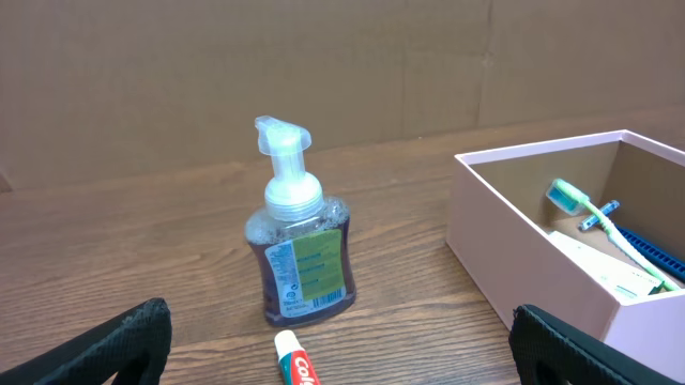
In the pointing direction, the distance still to close between the jaws and the toothpaste tube at pixel 293,358 is 0.10 m.
In the gripper's forward direction, the gap from the tips to the soap pump bottle at pixel 295,229 measures 0.14 m.
Relative to the end effector, the toothpaste tube at pixel 293,358 falls on the left.
From the end effector fingertips to the toothbrush at pixel 567,197 it is 0.34 m.
Compared with the fingertips, the soap pump bottle at pixel 295,229 sits off to the side by 0.03 m left.
In the tool frame, the up-or-down offset from the tool line to the toothpaste tube at pixel 293,358 is 0.14 m down.
